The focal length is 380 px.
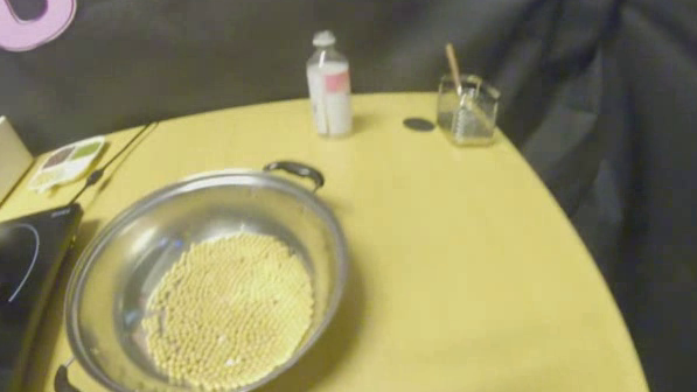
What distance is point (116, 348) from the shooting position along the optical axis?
28.3 cm

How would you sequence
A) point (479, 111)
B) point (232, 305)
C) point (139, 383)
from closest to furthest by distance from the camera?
point (139, 383) → point (232, 305) → point (479, 111)

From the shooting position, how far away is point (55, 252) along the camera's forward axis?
0.363 m

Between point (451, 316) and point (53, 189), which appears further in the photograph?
point (53, 189)

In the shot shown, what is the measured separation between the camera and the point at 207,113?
723 millimetres

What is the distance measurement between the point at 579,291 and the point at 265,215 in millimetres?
371

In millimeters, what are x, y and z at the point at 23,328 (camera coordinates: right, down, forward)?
(-356, 140, 271)

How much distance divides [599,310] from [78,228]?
0.710 meters

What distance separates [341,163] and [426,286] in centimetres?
25.4

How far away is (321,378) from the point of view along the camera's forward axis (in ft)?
0.928

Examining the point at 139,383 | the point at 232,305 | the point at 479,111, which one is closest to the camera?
the point at 139,383

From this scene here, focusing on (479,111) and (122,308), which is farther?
(479,111)

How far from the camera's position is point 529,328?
1.049 feet

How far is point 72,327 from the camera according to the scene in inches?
10.29

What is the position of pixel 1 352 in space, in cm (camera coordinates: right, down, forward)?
(-37.6, 16.5, 23.9)

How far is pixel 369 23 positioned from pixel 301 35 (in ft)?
0.415

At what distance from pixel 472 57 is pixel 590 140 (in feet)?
1.270

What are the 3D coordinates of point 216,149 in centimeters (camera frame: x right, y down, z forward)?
(-21.5, -9.5, 59.9)

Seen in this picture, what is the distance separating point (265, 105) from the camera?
72.9 centimetres

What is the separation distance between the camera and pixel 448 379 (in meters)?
0.280

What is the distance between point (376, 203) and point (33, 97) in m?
0.772

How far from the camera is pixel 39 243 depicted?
371mm

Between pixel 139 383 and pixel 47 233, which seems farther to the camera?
pixel 47 233
